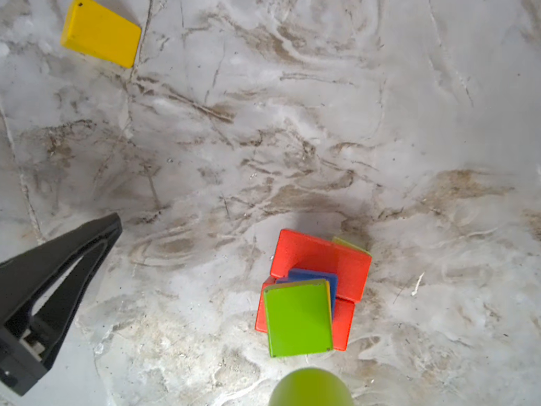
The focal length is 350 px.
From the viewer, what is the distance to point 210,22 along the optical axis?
28.2 cm

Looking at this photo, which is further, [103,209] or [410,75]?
[103,209]

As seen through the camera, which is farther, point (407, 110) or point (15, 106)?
point (15, 106)

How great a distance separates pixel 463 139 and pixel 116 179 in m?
0.262

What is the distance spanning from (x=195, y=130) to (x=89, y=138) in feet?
0.271

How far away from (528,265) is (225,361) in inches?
9.38

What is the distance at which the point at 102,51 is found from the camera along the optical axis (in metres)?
0.277

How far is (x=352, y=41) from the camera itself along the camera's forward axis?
0.265 meters

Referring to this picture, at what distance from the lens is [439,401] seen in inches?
9.47

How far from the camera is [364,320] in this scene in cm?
25.3

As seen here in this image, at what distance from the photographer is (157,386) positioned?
0.902 feet

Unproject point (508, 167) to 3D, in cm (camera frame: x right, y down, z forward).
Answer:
(17.5, -2.4, 24.2)

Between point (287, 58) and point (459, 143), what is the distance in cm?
14.0

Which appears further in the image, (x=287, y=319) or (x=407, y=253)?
(x=407, y=253)

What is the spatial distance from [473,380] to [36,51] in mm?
406

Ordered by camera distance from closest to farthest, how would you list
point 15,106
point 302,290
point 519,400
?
point 302,290 → point 519,400 → point 15,106

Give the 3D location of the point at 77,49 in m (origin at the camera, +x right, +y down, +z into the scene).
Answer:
(-0.137, -0.102, 0.284)

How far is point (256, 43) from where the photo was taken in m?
0.276

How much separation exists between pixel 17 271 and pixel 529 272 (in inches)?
12.12

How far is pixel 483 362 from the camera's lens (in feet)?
0.777

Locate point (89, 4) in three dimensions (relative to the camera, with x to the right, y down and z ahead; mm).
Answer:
(-121, -124, 269)

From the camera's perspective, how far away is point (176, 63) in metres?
0.285

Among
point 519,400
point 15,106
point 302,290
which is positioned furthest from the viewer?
point 15,106
